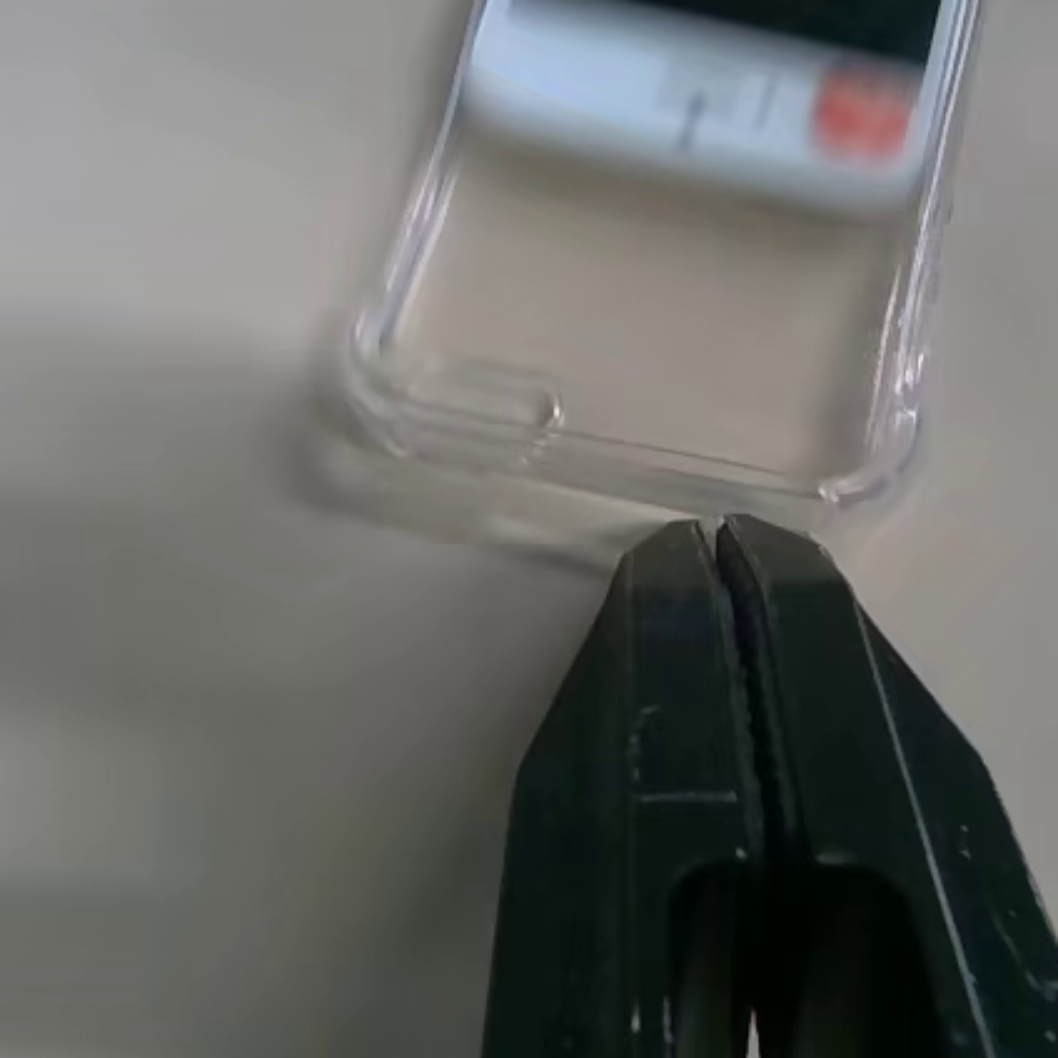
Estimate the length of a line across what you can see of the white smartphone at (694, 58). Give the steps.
Real size ≈ 5.6 cm
Opposite edges: (467, 58), (954, 58)
Apparent size = 954 − 467 = 487 px
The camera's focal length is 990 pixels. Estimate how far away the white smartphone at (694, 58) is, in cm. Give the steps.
Distance from the camera = focal length × real size ÷ apparent size = 990 × 5.6 ÷ 487 = 11.4 cm
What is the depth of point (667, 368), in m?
0.106
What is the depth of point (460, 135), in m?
0.112
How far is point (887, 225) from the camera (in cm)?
10.9
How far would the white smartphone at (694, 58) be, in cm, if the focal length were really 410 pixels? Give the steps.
Distance from the camera = focal length × real size ÷ apparent size = 410 × 5.6 ÷ 487 = 4.7 cm
